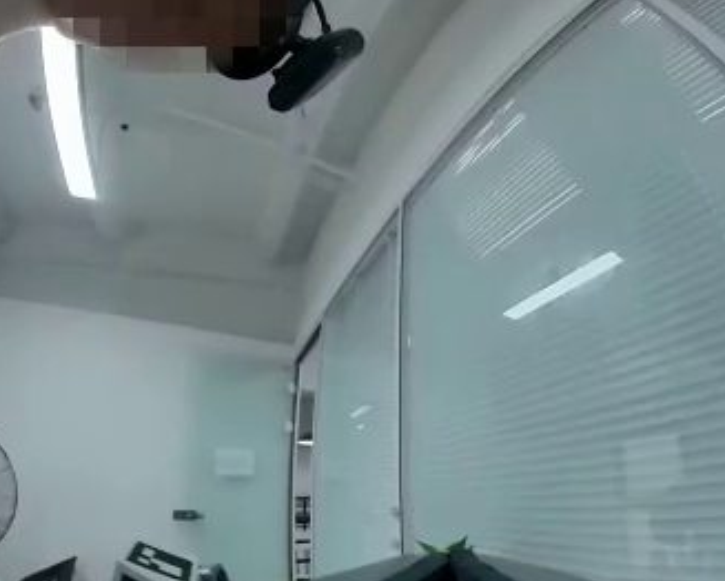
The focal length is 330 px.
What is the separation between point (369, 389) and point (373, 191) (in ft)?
3.717

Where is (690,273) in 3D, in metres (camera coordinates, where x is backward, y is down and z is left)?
(-0.341, -0.056, -0.449)

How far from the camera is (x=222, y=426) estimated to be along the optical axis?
8.241 feet

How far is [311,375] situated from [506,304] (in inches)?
94.42

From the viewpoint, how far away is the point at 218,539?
2051 millimetres

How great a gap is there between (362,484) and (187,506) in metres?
1.867

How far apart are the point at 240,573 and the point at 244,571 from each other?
3.8 centimetres

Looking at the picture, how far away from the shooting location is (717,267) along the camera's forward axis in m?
0.305

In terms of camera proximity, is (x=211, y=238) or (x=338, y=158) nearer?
(x=338, y=158)

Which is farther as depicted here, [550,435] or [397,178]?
[397,178]

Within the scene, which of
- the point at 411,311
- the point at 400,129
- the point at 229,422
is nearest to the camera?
the point at 411,311

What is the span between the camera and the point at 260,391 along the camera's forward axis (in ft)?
9.041

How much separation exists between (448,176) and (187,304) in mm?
2625

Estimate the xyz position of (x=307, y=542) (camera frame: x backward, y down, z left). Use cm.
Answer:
(-220.4, 191.6, 54.5)

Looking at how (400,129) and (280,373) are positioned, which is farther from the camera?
(280,373)

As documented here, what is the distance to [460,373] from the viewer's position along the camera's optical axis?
78.2cm

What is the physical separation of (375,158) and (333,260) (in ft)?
2.312

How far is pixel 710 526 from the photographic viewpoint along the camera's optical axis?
193mm

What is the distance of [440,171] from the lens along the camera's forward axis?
1.231 metres

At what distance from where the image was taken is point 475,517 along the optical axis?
1.899 feet

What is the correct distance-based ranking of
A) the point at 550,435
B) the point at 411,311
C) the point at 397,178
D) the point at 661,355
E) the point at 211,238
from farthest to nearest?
the point at 211,238 > the point at 397,178 > the point at 411,311 > the point at 550,435 > the point at 661,355

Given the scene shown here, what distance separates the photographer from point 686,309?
1.091 ft

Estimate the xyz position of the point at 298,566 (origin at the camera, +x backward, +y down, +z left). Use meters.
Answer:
(-2.085, 2.065, 0.629)
